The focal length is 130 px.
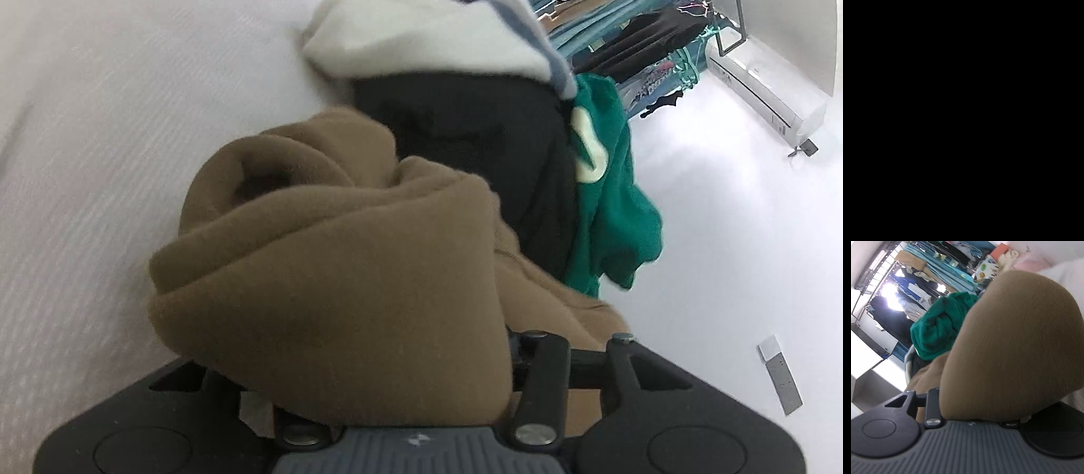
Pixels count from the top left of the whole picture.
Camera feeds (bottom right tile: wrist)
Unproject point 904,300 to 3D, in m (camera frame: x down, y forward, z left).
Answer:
(-0.751, 1.505, 0.854)

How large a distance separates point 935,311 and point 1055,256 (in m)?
1.372

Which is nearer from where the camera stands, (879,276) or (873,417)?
(873,417)

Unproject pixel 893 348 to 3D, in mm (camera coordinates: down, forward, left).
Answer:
(-167, 2195, 1373)

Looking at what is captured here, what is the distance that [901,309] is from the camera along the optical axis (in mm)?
1498

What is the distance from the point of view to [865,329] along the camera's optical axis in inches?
79.04

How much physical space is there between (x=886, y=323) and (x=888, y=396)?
1018 millimetres

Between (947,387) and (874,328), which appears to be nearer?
(947,387)

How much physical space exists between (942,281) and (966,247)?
49.1 centimetres

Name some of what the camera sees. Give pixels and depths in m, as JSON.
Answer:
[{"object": "green garment", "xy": [941, 327], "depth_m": 0.331}]

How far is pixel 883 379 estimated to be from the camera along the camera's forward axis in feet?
5.096

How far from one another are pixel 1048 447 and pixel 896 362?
2430 mm

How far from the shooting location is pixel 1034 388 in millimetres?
52

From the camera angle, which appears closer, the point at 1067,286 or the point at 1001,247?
the point at 1067,286

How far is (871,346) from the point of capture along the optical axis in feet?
6.331

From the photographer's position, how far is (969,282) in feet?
4.186

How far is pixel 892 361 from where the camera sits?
2.056 m

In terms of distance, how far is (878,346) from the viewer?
206.5 cm
